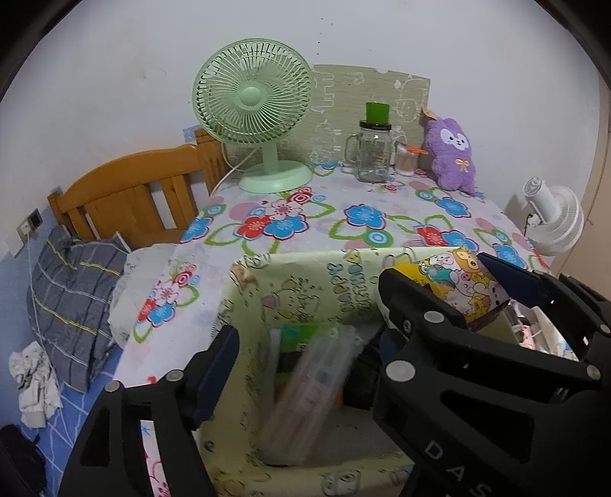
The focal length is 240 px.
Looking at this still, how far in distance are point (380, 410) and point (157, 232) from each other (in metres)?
0.89

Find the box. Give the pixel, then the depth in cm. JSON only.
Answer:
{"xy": [298, 275], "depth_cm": 18.1}

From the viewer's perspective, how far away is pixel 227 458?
0.285 ft

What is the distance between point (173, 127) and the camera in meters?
0.50

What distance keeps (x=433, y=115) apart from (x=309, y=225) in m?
0.49

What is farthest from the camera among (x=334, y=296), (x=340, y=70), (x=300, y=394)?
(x=340, y=70)

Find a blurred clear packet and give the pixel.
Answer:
[309, 398]

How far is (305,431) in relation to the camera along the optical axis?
12.0 cm

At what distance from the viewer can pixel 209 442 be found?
3.22 inches

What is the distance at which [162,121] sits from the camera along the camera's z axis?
1.588ft

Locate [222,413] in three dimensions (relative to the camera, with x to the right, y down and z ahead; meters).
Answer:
(-0.045, 0.077, 0.101)

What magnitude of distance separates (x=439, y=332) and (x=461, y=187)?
595 millimetres

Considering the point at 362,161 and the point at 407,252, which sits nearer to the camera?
the point at 407,252

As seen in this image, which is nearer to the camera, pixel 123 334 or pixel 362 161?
pixel 123 334

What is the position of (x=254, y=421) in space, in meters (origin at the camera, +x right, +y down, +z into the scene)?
(-0.036, 0.106, 0.134)

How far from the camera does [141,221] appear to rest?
68.1 cm

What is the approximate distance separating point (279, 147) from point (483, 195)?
1.912 feet

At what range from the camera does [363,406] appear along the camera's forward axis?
150mm

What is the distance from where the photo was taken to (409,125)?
1.713ft
